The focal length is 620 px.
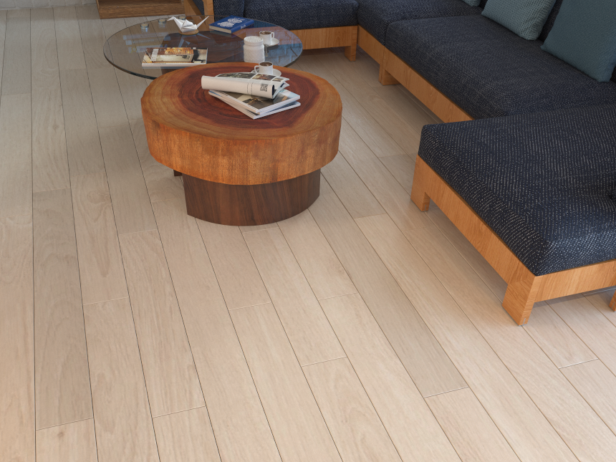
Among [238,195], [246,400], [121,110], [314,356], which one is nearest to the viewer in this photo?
[246,400]

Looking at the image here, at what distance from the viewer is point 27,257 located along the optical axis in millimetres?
2684

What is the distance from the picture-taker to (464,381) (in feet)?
6.93

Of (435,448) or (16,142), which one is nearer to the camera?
(435,448)

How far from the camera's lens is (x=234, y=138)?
2631 millimetres

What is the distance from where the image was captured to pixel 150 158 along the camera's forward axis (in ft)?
11.3

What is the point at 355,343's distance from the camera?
2.27 metres

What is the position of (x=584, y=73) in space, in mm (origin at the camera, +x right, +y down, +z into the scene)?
(1434, -804, 3405)

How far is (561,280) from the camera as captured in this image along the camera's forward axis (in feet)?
7.51

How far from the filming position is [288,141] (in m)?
2.68

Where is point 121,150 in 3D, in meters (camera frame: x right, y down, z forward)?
(-1.00, -0.42, 3.53)

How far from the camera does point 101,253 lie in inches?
107

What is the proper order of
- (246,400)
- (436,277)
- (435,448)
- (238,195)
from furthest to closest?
(238,195) > (436,277) > (246,400) > (435,448)

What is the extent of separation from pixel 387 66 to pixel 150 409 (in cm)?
301

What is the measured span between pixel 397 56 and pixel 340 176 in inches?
47.1

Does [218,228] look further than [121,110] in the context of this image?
No

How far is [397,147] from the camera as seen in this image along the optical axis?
11.9 ft

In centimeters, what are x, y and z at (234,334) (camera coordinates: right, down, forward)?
(-27, 38, 230)

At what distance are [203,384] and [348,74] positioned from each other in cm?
300

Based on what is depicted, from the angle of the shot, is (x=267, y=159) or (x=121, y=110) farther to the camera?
(x=121, y=110)

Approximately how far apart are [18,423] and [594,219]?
6.80 ft

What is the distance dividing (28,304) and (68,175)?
1.02 m

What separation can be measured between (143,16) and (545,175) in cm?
407
